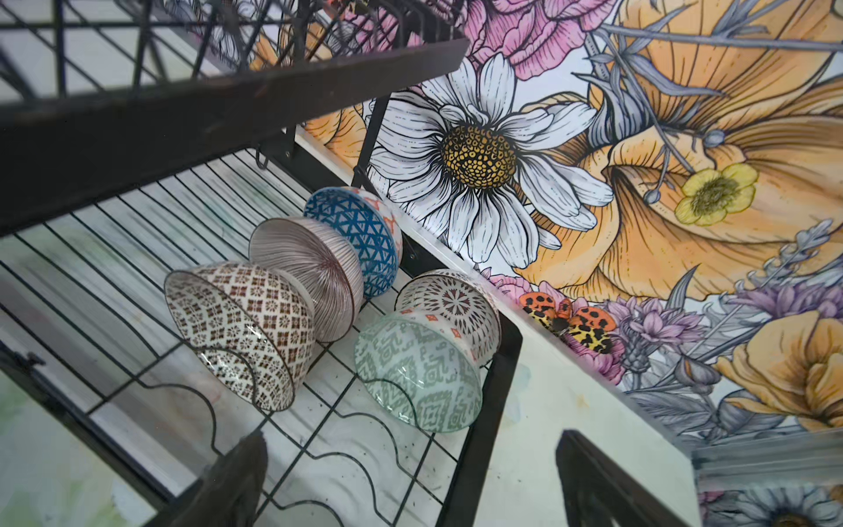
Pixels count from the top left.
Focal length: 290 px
jaw alignment to the blue bowl at x=335, y=205: 0.072 m left, then 0.019 m up
distance from fingertips to the dish rack at x=112, y=235: 0.336 m
the mosaic bowl at x=235, y=291 position wrt fingertips: 0.104 m left, then 0.002 m up, then 0.093 m forward
fingertip approach distance the blue bowl at x=335, y=205: 0.223 m
